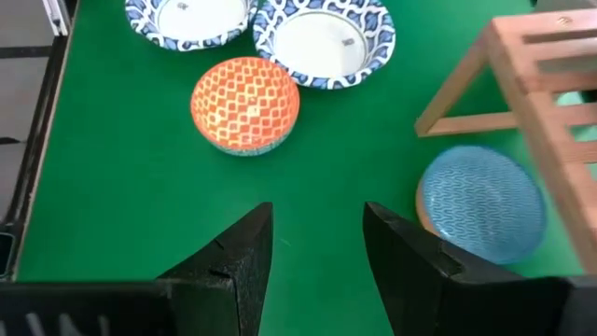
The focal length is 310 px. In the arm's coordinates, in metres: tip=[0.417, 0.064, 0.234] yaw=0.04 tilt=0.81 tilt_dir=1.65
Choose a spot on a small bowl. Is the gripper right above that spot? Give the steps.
Small bowl: at (185, 24)
Where the gripper would land: (316, 284)
Error right in the picture ≈ -0.187 m
Error up in the picture ≈ 0.358 m
Picture right, in the arm's axes = (cos(yaw), sin(yaw)) = (cos(0.04), sin(0.04)) = (0.999, 0.040)
Picture up, in the arm's axes = (-sin(yaw), cos(yaw)) = (-0.040, 0.999)
Move = error right · picture right + error up · picture up = -0.187 · (0.999, 0.040) + 0.358 · (-0.040, 0.999) = (-0.201, 0.350) m
New position = tip + move = (0.417, 0.064) + (-0.201, 0.350) = (0.216, 0.414) m
Length of the move = √((-0.201)² + 0.350²) = 0.404 m
Lined up (within 0.02 m)? 0.404 ≥ 0.02, so no
